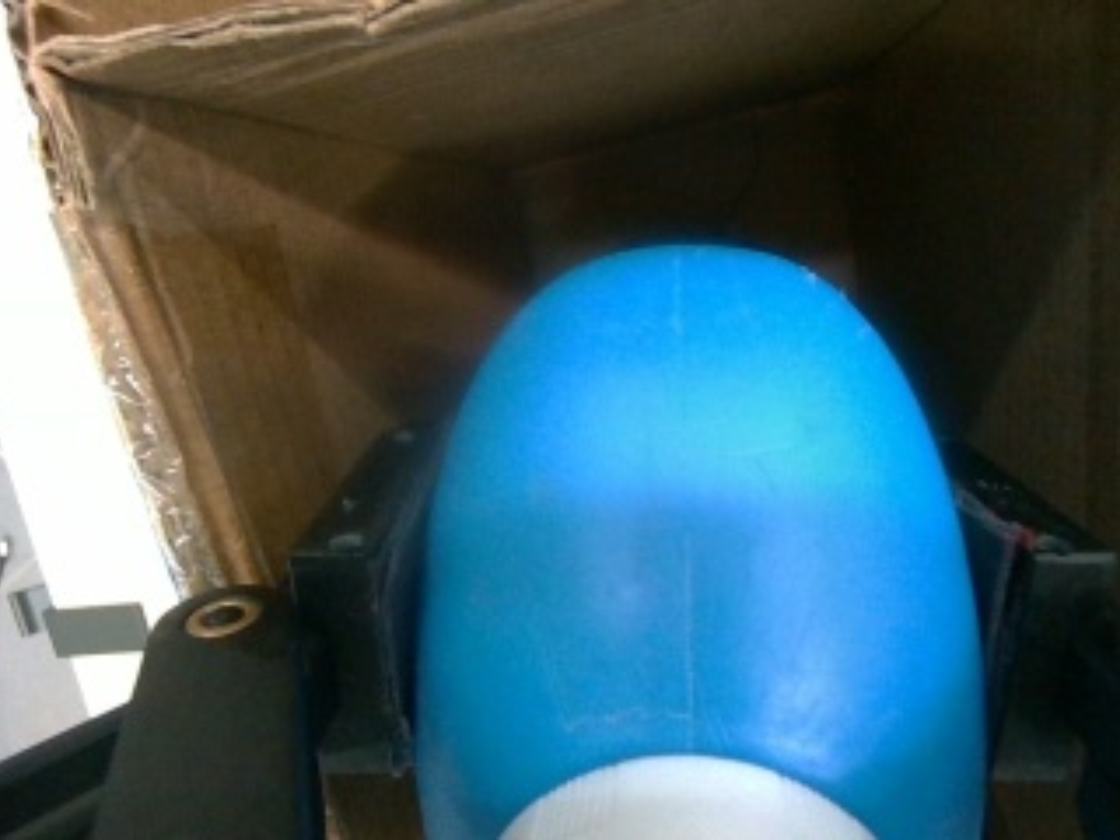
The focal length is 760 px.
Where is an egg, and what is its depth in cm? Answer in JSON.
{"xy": [694, 540], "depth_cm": 6.6}
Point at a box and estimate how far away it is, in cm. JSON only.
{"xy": [281, 264], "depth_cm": 9.5}
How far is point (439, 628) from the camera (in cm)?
7.2
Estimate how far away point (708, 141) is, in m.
0.201
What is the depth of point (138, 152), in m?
0.073
